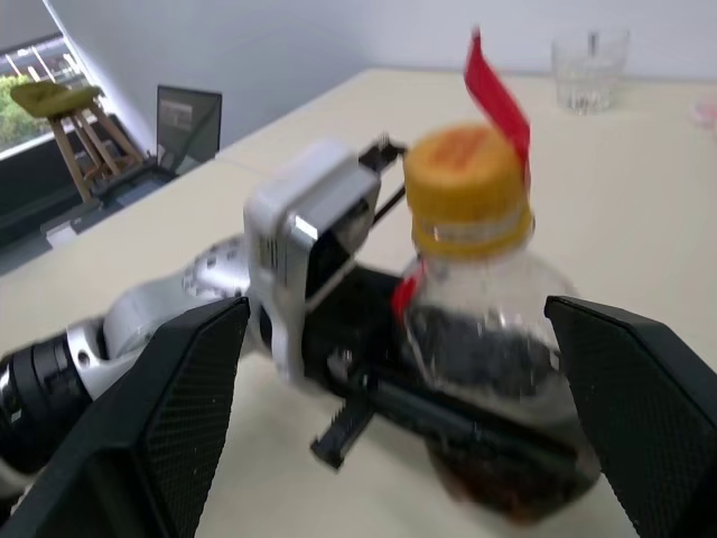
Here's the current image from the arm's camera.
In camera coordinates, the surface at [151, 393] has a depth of 6.2 centimetres.
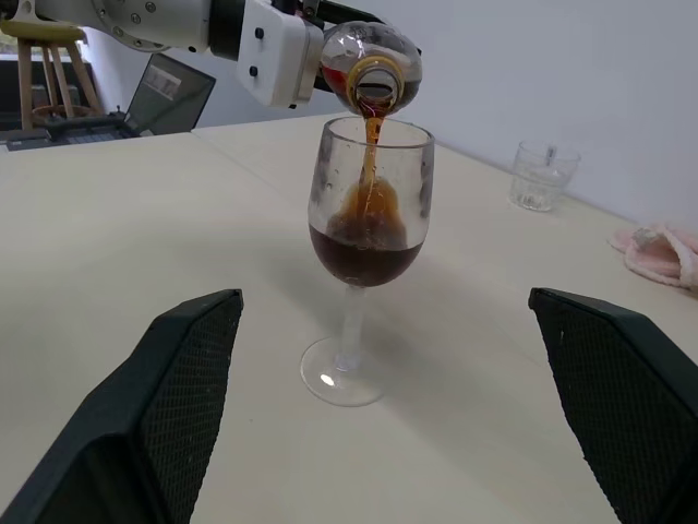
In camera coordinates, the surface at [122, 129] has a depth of 108.9 centimetres.
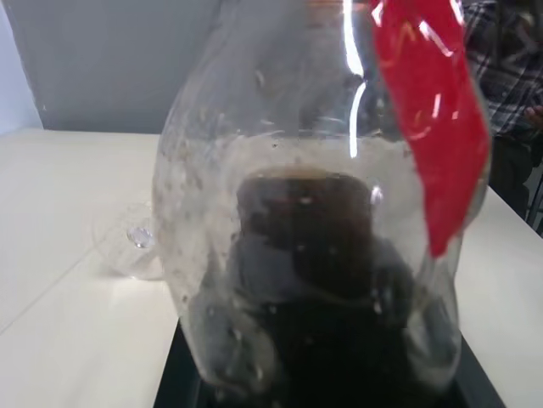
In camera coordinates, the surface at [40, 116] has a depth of 72.3 centimetres.
